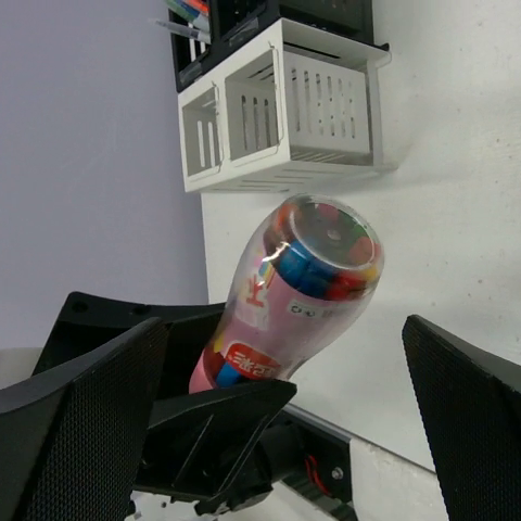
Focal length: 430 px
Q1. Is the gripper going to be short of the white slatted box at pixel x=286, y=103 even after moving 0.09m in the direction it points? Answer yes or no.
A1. Yes

